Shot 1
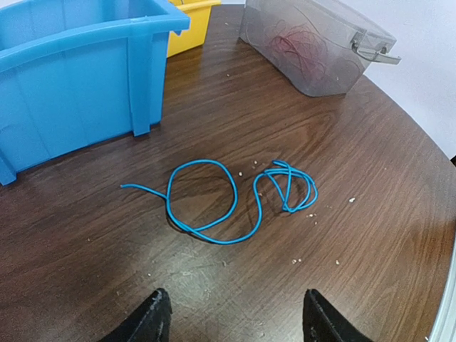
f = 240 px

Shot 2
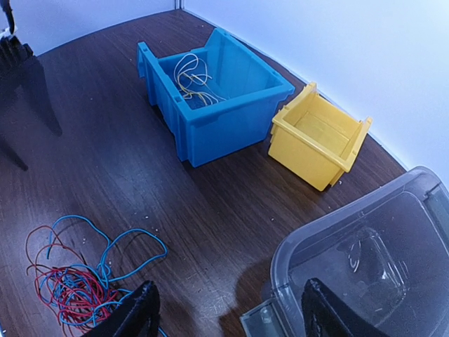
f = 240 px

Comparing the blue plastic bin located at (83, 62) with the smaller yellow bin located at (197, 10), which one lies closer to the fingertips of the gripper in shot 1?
the blue plastic bin
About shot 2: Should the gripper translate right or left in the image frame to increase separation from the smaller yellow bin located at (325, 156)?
left
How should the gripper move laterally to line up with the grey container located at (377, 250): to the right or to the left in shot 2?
right
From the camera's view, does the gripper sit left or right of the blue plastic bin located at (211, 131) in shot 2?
right
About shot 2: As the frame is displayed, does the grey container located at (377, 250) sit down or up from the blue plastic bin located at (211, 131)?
down
